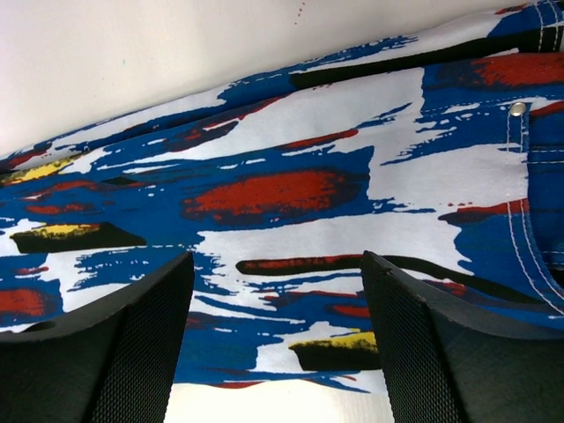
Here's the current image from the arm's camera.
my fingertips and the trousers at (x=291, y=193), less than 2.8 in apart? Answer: no
